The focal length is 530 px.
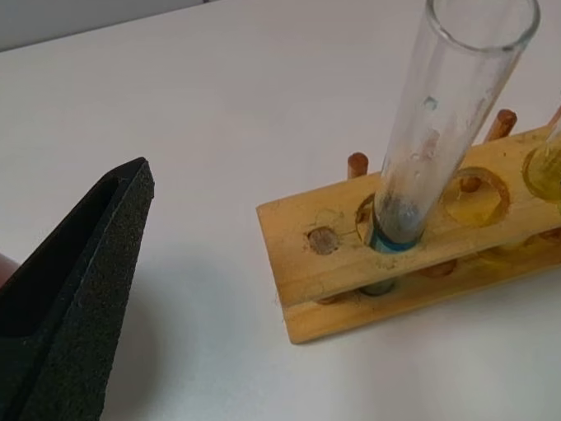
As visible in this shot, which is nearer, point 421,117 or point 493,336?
point 421,117

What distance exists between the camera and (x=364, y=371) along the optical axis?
0.242 meters

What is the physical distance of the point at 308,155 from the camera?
0.945 feet

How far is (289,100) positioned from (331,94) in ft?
0.080

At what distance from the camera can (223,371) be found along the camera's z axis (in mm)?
248

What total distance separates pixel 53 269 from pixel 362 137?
0.724 feet

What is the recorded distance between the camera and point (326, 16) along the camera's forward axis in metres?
0.325

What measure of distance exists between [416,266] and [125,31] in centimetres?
25.3

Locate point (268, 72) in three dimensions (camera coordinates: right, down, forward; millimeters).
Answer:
(-7, -82, 312)

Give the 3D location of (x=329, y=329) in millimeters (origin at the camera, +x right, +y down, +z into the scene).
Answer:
(22, 53, 238)

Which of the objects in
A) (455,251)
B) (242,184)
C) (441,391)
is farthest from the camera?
(242,184)

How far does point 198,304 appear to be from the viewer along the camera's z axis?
0.262 m

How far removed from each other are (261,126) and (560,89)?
0.562 feet

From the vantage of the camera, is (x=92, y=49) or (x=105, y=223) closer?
(x=105, y=223)

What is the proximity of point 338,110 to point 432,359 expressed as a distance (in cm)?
14.2

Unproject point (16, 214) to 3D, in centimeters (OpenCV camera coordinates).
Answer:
(-14.0, 0.2, 29.2)

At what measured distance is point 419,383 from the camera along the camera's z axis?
9.35 inches

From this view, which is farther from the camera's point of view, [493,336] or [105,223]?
[493,336]

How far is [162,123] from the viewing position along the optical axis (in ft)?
1.001

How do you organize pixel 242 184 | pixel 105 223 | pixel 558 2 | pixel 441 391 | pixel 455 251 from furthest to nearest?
pixel 558 2, pixel 242 184, pixel 441 391, pixel 455 251, pixel 105 223

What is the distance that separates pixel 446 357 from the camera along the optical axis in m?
0.241

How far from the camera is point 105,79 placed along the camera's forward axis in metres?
0.321
